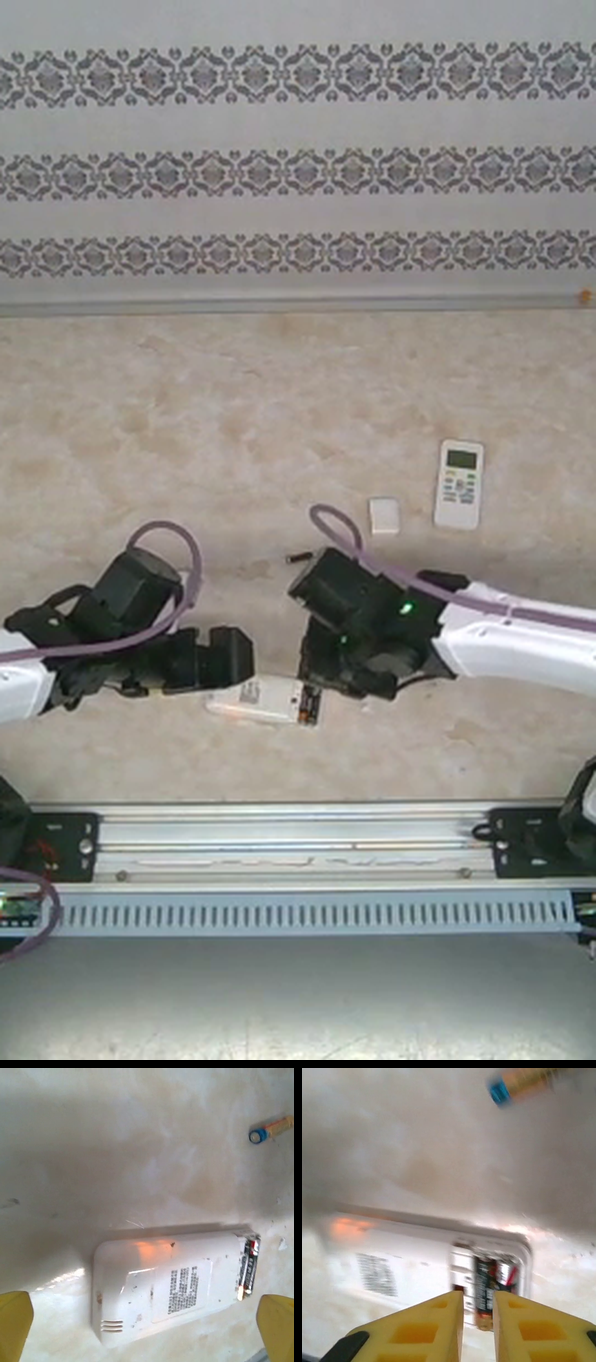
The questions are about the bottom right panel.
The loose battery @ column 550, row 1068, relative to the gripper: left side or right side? right
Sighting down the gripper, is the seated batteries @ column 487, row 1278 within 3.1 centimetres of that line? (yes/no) yes
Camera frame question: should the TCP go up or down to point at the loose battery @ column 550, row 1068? up
